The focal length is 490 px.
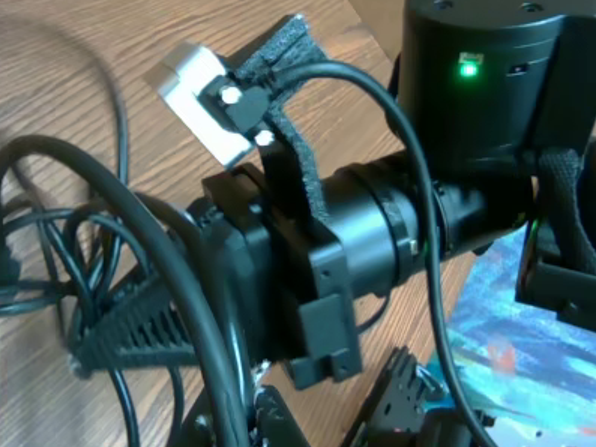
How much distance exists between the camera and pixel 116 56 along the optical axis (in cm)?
50.8

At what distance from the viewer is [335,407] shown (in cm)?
55.6

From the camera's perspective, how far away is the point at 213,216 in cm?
20.1

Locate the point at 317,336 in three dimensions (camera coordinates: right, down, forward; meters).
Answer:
(0.007, 0.042, 0.183)

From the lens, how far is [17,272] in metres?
0.363

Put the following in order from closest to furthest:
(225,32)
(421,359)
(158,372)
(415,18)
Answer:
(415,18) < (158,372) < (225,32) < (421,359)

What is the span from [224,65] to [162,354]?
0.385ft

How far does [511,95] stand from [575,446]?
0.314 m

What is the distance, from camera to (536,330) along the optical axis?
1.070 meters

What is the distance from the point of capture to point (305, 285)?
0.593 ft

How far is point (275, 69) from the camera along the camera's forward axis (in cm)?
16.7

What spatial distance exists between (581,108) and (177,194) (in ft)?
1.301

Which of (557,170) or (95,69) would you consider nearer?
(557,170)

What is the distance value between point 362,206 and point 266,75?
0.231 feet

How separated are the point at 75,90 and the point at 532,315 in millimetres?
974

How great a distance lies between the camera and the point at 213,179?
0.746 feet

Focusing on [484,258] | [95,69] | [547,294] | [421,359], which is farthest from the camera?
[484,258]

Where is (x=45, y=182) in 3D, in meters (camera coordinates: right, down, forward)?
(-0.218, -0.036, 0.402)

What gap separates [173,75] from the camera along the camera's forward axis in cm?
15.8

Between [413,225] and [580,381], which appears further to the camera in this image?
[580,381]

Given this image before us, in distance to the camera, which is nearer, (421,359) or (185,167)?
(185,167)

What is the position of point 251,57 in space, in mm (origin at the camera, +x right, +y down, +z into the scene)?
(-16, -55, 162)

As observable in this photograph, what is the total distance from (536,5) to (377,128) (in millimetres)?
617
